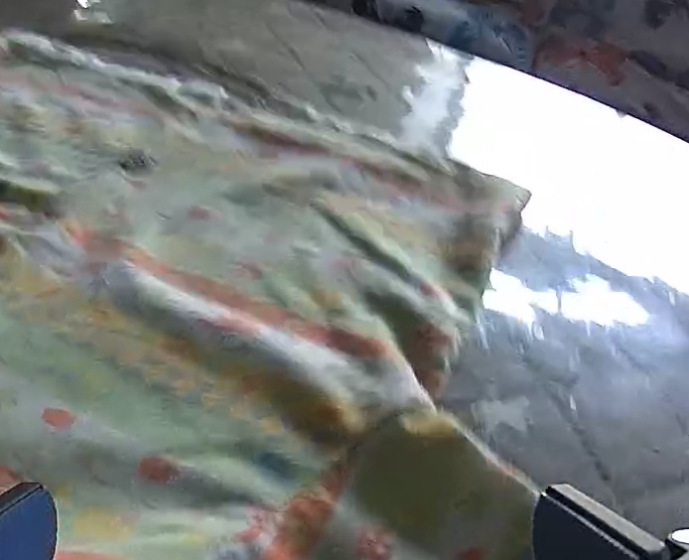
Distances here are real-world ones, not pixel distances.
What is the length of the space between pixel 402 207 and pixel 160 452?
0.608 feet

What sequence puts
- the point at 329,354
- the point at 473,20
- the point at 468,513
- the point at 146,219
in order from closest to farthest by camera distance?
the point at 468,513 < the point at 329,354 < the point at 146,219 < the point at 473,20

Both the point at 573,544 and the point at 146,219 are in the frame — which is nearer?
the point at 573,544

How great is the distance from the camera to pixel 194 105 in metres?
0.392

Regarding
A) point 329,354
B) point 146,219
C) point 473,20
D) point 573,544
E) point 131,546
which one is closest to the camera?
point 573,544

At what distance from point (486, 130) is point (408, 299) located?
22.0 cm

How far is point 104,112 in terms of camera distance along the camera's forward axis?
14.56 inches

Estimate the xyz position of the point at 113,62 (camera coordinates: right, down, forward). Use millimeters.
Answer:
(-140, -136, 425)

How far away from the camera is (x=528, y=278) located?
12.93 inches

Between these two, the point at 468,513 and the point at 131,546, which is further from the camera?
the point at 468,513

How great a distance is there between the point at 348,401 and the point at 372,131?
0.705 ft

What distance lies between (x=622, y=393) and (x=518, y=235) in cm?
10.9

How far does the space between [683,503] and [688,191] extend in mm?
304

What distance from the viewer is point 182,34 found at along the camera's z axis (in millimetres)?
486

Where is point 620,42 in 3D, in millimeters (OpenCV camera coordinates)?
(702, -601, 1703)

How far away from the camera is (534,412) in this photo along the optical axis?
0.255 meters

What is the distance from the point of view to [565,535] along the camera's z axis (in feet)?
0.368

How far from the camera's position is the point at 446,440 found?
21.2 centimetres

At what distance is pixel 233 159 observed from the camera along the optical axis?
13.89 inches

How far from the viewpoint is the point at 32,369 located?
21.2 cm

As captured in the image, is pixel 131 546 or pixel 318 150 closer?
pixel 131 546

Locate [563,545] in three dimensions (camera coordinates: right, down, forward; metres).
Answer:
(0.037, 0.043, 0.112)

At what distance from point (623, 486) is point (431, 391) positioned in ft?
0.251
